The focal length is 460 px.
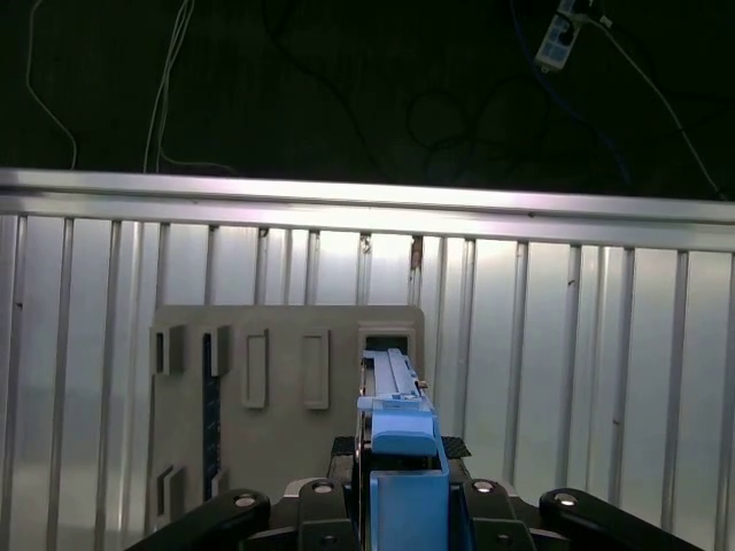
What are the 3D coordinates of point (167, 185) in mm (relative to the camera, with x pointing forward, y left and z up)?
(356, 156, 76)

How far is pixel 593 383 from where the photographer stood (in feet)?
1.123

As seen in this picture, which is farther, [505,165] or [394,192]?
[505,165]

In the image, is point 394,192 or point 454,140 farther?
point 454,140

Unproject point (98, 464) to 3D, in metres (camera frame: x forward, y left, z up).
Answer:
(0.357, 0.212, -0.145)

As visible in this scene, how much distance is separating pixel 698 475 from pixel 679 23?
1.260 metres

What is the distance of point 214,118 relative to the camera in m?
1.196

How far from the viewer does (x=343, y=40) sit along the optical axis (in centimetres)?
118.2

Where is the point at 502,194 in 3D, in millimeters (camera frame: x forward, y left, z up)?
(344, -103, 66)

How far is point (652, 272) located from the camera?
1.116 feet

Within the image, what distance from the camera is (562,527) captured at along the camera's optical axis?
0.349ft

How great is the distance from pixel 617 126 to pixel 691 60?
250mm

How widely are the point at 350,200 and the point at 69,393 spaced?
27.2 centimetres

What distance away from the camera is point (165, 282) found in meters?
0.358

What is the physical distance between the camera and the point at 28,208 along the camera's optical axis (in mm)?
363

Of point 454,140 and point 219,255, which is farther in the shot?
point 454,140

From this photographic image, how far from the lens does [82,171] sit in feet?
1.185

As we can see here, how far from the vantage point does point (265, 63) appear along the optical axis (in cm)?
119.2

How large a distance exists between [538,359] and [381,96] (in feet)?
3.252

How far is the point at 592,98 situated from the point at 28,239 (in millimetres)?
1235

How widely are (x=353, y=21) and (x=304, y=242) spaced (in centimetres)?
105.5
